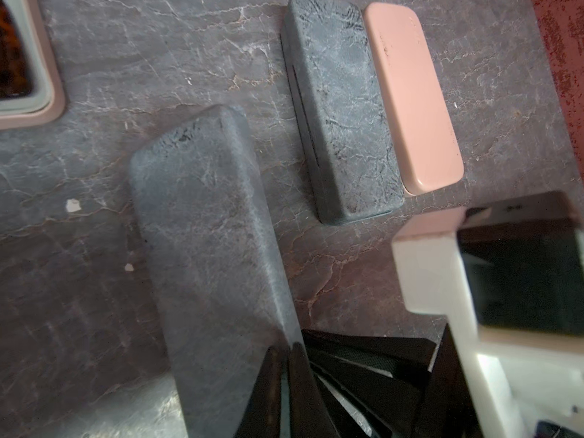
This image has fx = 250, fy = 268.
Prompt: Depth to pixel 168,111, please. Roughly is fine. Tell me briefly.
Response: Close to 0.16 m.

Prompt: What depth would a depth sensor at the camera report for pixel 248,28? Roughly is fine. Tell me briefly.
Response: Around 0.19 m.

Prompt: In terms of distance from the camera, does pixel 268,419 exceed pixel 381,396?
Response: nope

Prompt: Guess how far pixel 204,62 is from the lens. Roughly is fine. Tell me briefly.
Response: 0.17 m.

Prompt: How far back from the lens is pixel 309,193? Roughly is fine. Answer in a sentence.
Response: It's 0.20 m away.

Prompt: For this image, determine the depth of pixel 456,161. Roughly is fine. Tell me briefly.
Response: Looks like 0.23 m.

